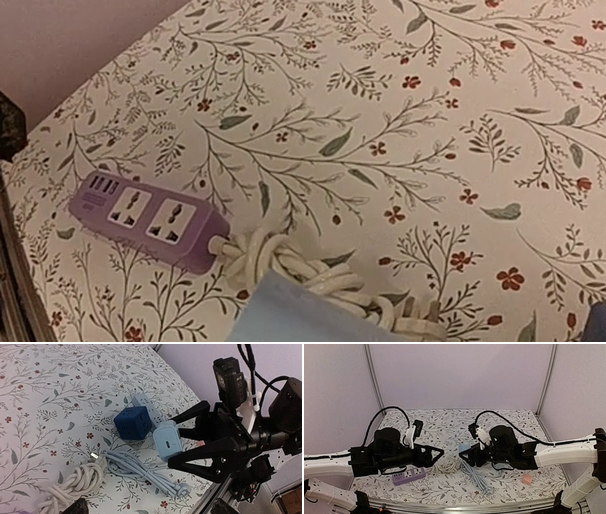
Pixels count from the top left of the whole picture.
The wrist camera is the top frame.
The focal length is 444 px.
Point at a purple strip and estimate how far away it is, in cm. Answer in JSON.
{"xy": [147, 215], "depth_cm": 33.1}
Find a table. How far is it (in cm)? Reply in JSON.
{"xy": [457, 38], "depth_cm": 40.3}
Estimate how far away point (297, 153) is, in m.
0.369
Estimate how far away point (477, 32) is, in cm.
40.2
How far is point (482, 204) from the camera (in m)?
0.295
